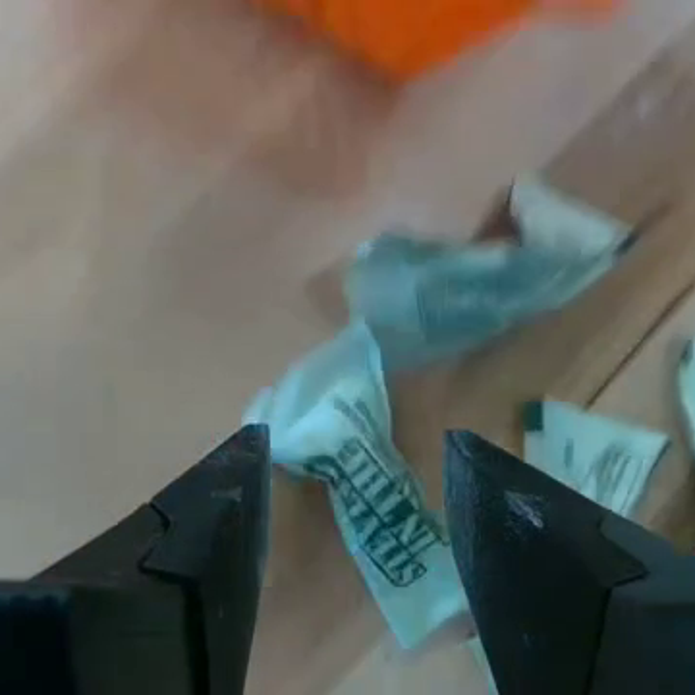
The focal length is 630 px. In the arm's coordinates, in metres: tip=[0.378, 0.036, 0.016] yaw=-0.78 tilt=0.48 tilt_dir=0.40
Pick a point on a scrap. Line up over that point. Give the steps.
Scrap: at (360, 481)
Where the gripper would land: (362, 461)
Offset right in the picture: about 0.000 m
Offset up in the picture: about -0.003 m
Picture right, in the arm's axes = (cos(yaw), sin(yaw)) = (cos(-0.78), sin(-0.78)) = (0.711, -0.703)
Picture up, in the arm's axes = (-sin(yaw), cos(yaw)) = (0.703, 0.711)
Move = offset right * picture right + offset up * picture up = 0.000 * (0.711, -0.703) + (-0.003) * (0.703, 0.711) = (-0.002, -0.002) m
Target = tip + move = (0.378, 0.036) + (-0.002, -0.002) = (0.376, 0.034) m
Length of the move = sqrt((-0.002)^2 + (-0.002)^2) = 0.003 m
Already lined up (within 0.02 m)? 0.003 < 0.02, so yes
